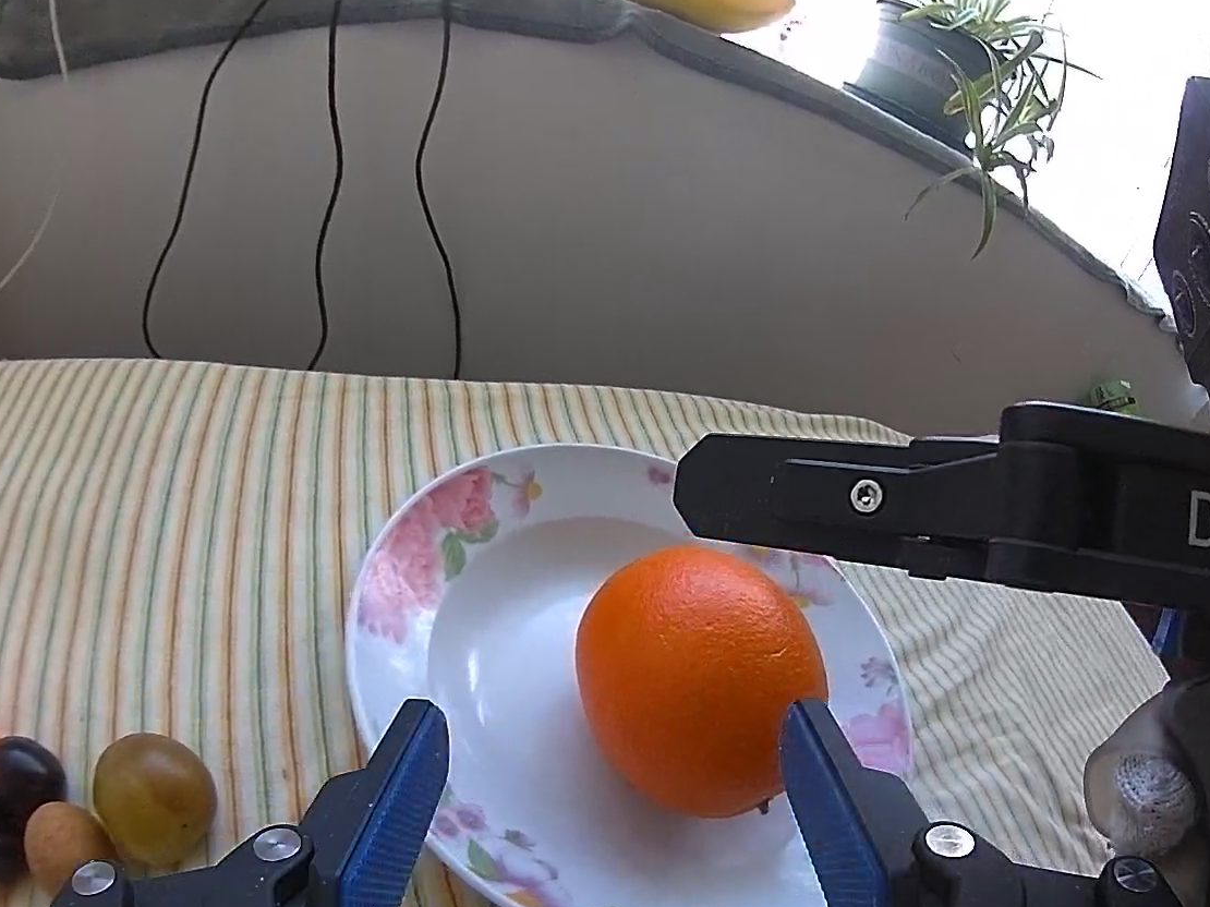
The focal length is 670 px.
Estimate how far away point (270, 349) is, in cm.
40.8
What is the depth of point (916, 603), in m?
0.308
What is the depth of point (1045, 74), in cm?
40.4
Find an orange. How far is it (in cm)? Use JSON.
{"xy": [693, 651], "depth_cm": 15.7}
